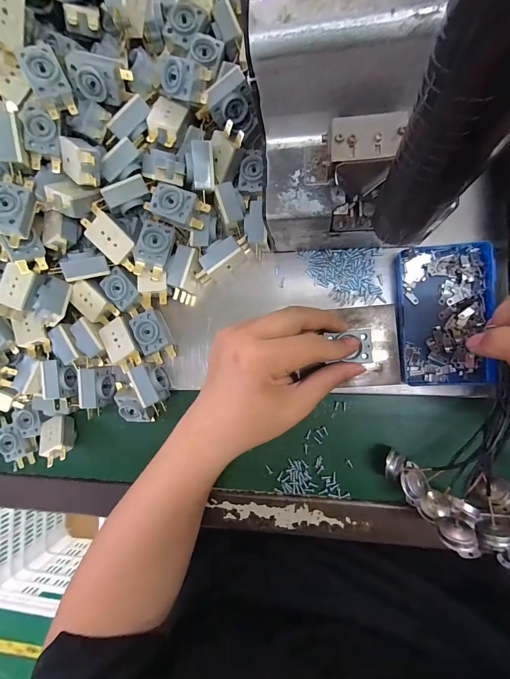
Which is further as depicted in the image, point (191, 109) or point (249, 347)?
point (191, 109)

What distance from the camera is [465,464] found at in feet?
0.827

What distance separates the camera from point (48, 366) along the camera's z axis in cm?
30.7

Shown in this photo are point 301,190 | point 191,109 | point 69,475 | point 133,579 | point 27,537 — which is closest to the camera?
point 301,190

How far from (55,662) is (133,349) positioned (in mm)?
240

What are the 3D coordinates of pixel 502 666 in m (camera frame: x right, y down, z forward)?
(0.171, 0.225, 0.212)

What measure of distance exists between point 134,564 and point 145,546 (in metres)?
0.016

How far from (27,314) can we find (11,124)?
152mm

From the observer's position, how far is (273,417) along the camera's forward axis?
0.736ft

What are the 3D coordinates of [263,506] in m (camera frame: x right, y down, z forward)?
(0.009, 0.164, 0.310)

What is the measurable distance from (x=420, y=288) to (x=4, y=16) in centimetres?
37.2

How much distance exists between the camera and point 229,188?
10.94 inches

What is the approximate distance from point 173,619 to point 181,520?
79mm

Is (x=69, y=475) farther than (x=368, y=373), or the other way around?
(x=69, y=475)

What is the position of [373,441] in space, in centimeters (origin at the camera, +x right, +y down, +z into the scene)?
(11.2, 9.6, 29.6)

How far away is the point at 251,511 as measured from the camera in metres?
0.310

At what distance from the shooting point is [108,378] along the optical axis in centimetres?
31.0

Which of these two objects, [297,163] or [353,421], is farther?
[353,421]

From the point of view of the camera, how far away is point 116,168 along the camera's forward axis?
10.93 inches

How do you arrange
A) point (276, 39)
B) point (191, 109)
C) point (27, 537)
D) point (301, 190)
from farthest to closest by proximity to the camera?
point (27, 537) > point (191, 109) > point (301, 190) > point (276, 39)

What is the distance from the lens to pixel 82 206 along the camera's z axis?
0.273m

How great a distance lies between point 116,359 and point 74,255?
99 millimetres

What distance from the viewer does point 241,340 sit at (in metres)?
0.213
